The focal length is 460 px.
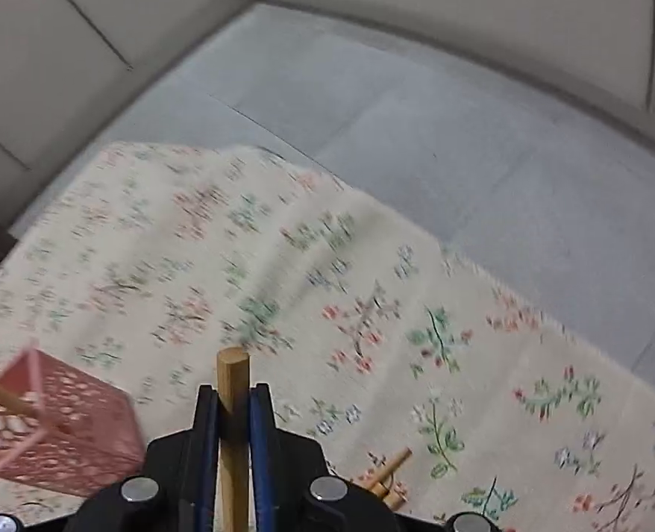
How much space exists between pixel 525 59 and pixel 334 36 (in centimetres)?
48.8

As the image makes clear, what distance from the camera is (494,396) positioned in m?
0.246

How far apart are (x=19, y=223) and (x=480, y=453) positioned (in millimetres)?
1319

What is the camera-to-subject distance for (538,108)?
2.210ft

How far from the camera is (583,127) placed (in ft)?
2.059

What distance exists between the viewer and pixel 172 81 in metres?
1.153

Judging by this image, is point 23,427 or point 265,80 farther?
point 265,80

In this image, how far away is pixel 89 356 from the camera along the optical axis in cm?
37.1

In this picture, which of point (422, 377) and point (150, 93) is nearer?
point (422, 377)

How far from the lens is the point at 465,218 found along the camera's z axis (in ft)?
2.057

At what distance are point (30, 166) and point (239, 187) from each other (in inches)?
39.97

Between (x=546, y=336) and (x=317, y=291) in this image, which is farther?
(x=317, y=291)

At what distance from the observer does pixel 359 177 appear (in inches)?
28.91

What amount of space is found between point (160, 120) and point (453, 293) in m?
1.001

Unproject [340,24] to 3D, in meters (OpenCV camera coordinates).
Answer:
(0.054, -0.575, 0.995)

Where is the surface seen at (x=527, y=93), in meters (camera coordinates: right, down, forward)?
(0.354, -0.290, 0.696)

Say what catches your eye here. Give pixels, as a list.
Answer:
- plain wooden chopstick (233, 489)

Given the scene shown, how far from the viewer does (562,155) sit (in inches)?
24.29
